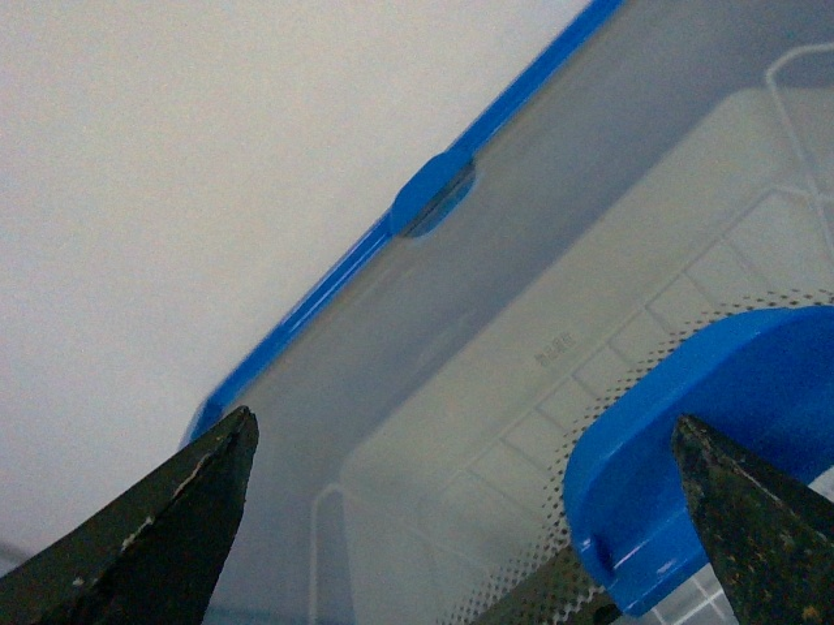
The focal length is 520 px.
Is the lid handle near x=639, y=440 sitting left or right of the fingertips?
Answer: right
